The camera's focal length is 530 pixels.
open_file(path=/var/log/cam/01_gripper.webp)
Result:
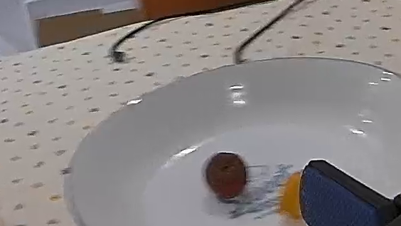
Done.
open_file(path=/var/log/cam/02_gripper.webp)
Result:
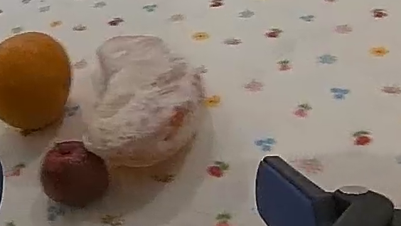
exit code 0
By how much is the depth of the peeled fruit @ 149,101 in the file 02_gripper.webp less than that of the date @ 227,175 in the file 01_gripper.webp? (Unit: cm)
8.3 centimetres
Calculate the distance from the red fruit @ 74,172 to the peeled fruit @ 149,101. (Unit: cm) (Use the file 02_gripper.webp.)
4.0 centimetres
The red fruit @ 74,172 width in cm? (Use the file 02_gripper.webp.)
2.7 centimetres
